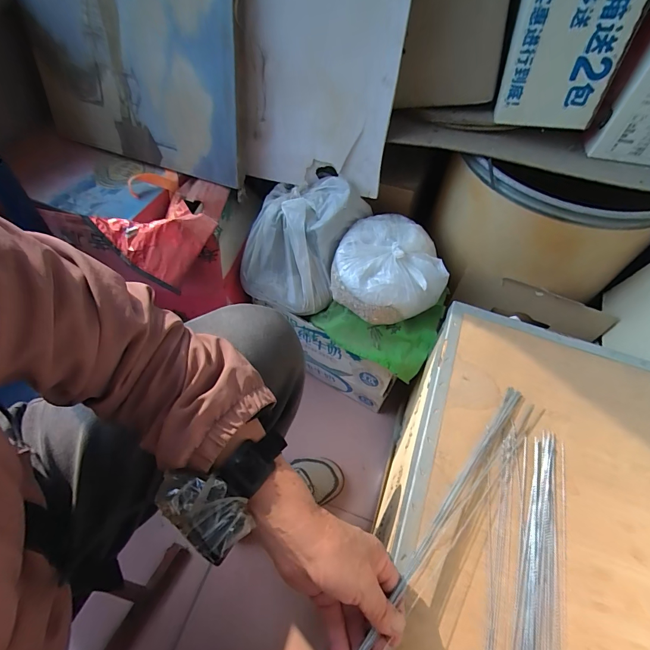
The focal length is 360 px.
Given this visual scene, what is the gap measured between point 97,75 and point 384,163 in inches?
20.89

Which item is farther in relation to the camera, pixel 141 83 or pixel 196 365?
pixel 141 83

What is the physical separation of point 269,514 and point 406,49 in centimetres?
66.1

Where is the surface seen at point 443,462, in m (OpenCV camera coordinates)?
(0.139, 0.162, 0.430)

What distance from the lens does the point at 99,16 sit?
0.568 meters

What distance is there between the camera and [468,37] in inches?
23.07

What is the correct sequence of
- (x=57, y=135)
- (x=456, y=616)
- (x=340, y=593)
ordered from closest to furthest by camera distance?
(x=340, y=593), (x=456, y=616), (x=57, y=135)

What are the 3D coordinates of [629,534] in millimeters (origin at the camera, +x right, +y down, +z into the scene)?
(335, 230, 402)

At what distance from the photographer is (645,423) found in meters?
0.462

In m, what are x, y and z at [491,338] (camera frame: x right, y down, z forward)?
(0.239, 0.020, 0.522)

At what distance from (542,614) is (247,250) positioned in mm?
640

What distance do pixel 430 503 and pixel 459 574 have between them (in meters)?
0.070

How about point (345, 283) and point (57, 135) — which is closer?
point (345, 283)

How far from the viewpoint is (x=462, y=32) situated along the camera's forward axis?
22.70 inches

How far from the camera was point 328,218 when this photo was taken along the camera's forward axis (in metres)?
0.630

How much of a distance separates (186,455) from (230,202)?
527 millimetres

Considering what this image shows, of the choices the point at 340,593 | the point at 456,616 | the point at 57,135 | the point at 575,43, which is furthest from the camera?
the point at 57,135

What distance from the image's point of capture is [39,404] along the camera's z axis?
396mm

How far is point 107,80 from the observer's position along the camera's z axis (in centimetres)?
64.5

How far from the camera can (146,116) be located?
2.185ft

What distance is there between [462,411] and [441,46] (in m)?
0.568

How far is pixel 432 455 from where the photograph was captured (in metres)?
0.436

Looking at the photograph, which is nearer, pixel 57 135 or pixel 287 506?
pixel 287 506
